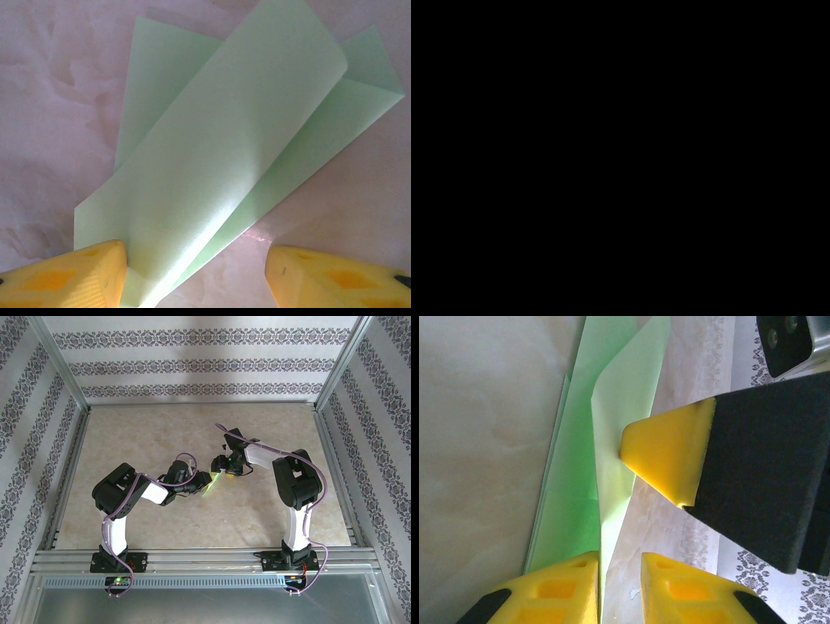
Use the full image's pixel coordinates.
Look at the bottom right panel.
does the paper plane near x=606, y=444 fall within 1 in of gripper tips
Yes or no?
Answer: No
